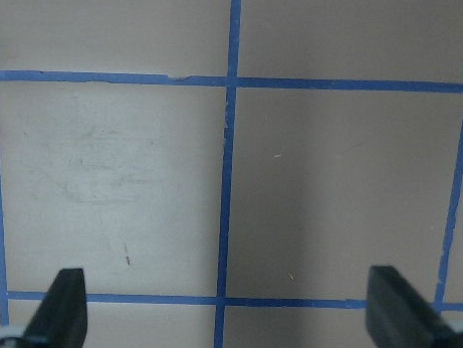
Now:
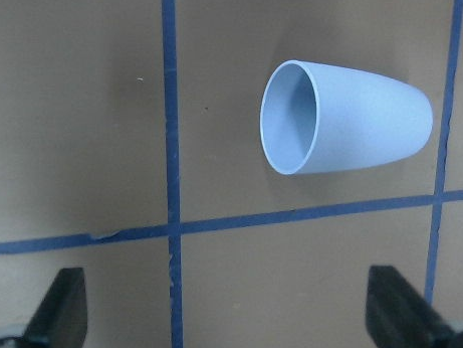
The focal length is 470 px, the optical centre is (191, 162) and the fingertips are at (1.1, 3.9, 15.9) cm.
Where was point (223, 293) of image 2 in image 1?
[268, 142]
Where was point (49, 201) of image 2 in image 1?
[140, 46]
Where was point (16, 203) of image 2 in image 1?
[116, 44]
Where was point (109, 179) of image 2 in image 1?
[185, 34]
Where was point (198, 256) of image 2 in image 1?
[250, 107]
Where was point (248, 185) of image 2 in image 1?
[296, 53]
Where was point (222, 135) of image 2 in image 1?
[277, 9]
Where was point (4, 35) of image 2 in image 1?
out of view
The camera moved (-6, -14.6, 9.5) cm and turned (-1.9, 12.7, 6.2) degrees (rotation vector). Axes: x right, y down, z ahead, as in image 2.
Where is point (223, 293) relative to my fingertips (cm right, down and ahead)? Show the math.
Same point in image 1: (268, 142)
Lens distortion: small
Without the rotation = (268, 142) rotated by (1.9, -12.7, -6.2) degrees = (160, 124)
Parallax in y = 124 − 293 = -169 px
Pixels from centre = 124 − 162 = -38 px
Depth = (focal length × move down − pixels from centre × move ahead) ÷ parallax = (470 × (-14.6) − (-38) × 9.5) ÷ (-169) = (-6862 − (-361)) ÷ (-169) = -6501 ÷ (-169) = 38.5 cm
Right of the camera = (x − centre x) × depth ÷ focal length = (223 − 191) × 38.5 ÷ 470 = 2.6 cm
Down from the camera = (y − centre y) × depth ÷ focal length = (293 − 162) × 38.5 ÷ 470 = 10.7 cm
Offset = (right, down, depth) − fingertips = (2.6, 10.7, 38.5) − (1.1, 3.9, 15.9) = (1.5, 6.8, 22.6) cm
Between the fingers? no
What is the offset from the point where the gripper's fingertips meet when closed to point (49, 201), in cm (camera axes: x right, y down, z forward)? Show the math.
Same point in image 1: (140, 46)
Lens distortion: small
Without the rotation = (140, 46) rotated by (1.9, -12.7, -6.2) degrees = (15, 35)
Parallax in y = 35 − 201 = -166 px
Pixels from centre = 35 − 162 = -127 px
Depth = (focal length × move down − pixels from centre × move ahead) ÷ parallax = (470 × (-14.6) − (-127) × 9.5) ÷ (-166) = (-6862 − (-1206.5)) ÷ (-166) = -5655.5 ÷ (-166) = 34.1 cm
Right of the camera = (x − centre x) × depth ÷ focal length = (49 − 191) × 34.1 ÷ 470 = -10.3 cm
Down from the camera = (y − centre y) × depth ÷ focal length = (201 − 162) × 34.1 ÷ 470 = 2.8 cm
Offset = (right, down, depth) − fingertips = (-10.3, 2.8, 34.1) − (1.1, 3.9, 15.9) = (-11.4, -1.1, 18.2) cm
Between the fingers? no
